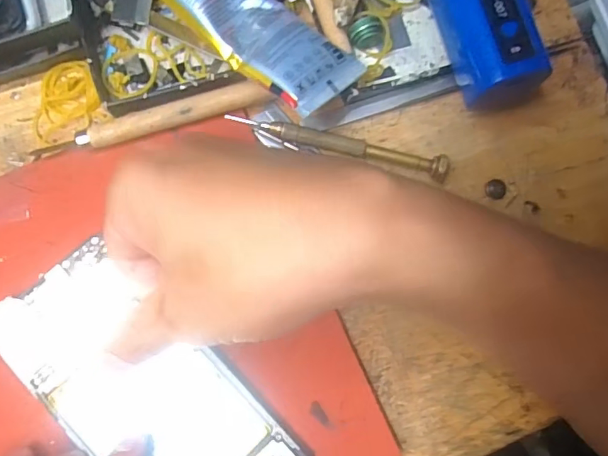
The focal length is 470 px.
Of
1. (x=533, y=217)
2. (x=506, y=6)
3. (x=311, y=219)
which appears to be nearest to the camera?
(x=311, y=219)

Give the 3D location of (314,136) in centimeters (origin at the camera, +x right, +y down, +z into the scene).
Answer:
(0.5, -4.6, 24.2)

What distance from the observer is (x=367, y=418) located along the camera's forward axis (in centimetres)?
22.6

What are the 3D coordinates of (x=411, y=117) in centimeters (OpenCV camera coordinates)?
(5.8, -5.9, 25.3)

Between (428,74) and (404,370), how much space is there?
14.9 cm

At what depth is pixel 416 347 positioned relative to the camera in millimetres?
237

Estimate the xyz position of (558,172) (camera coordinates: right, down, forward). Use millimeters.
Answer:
(135, -29, 251)

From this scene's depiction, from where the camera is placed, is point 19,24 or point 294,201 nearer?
point 294,201

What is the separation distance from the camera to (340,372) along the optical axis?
228 millimetres

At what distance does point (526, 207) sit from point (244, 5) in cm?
17.6

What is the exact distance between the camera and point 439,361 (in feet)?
0.774

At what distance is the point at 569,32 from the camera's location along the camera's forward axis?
0.259 meters

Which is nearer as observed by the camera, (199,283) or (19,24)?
(199,283)

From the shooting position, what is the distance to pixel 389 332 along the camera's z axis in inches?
9.38

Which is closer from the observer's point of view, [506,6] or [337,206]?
[337,206]

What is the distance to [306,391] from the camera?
22.8 cm

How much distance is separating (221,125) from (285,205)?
0.375 feet

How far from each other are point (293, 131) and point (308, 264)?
0.117 meters

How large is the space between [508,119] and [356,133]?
0.082 metres

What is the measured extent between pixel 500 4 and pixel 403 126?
0.071m

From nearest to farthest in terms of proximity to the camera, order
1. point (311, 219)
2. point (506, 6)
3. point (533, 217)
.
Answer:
point (311, 219) → point (506, 6) → point (533, 217)

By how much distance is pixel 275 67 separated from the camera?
214 millimetres

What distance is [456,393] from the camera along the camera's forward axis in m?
0.235
